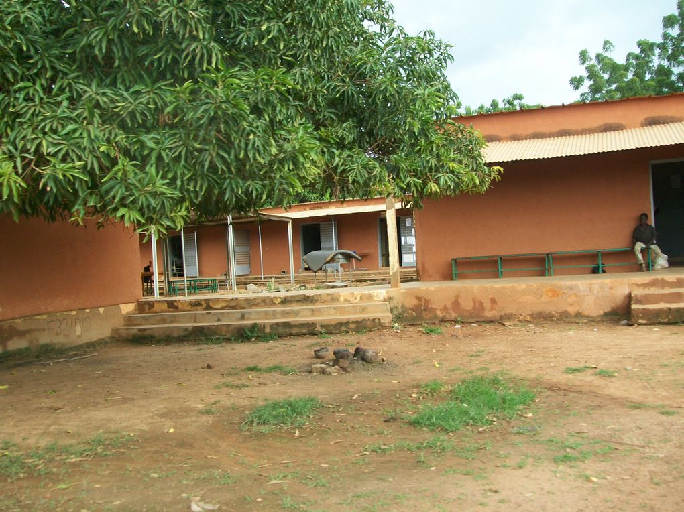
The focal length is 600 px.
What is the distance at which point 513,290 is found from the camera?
962cm

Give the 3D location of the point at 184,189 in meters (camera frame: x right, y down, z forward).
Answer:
(-1.18, -0.50, 4.54)

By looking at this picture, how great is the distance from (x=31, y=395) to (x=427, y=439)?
168 inches

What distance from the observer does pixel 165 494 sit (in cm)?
356

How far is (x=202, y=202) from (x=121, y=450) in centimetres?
227

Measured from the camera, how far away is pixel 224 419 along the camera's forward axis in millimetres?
5176

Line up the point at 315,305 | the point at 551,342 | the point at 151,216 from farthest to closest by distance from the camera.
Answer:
the point at 315,305, the point at 551,342, the point at 151,216

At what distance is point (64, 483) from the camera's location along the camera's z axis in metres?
3.77

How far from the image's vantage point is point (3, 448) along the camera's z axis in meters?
4.50

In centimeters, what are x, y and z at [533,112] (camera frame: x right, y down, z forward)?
(362, -271, 1141)

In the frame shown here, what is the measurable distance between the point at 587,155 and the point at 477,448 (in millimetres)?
7945

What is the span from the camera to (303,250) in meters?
20.0

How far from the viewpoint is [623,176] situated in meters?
10.6

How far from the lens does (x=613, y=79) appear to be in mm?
26078

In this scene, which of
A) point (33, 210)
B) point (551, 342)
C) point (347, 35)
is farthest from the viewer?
point (551, 342)

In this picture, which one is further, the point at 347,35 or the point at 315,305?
the point at 315,305

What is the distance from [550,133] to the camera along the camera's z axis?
444 inches

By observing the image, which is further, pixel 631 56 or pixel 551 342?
pixel 631 56

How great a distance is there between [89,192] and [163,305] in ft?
20.8

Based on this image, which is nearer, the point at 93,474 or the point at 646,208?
the point at 93,474

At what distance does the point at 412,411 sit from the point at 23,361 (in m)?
5.85

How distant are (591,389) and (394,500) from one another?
2988 mm

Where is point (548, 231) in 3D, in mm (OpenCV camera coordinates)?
(3759, -445, 10961)
